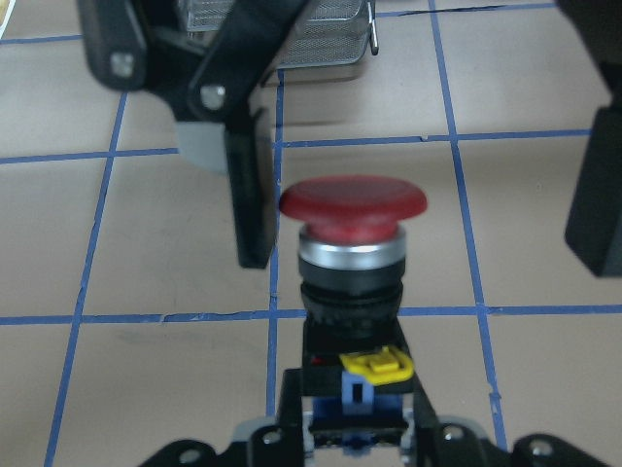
What's the depth of pixel (440, 253) in this frame? [m]

0.549 metres

What's the depth of pixel (165, 236) in this frame? [m]

0.581 metres

What's the depth of pixel (361, 242) in this frame? [m]

0.112 metres

What's the depth of pixel (372, 441) in this frame? [m]

0.123 metres

What's the depth of pixel (486, 82) in this frame? [m]

0.642 metres

